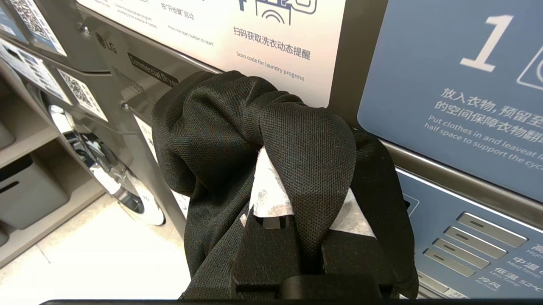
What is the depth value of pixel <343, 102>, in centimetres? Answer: 13.3 cm
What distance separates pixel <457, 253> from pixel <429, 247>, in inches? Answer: 0.5 in
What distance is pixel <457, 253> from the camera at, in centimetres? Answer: 14.7 cm
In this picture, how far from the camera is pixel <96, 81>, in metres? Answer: 0.427 m
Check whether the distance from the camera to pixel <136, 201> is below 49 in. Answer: Yes
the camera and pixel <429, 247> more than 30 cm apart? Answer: No
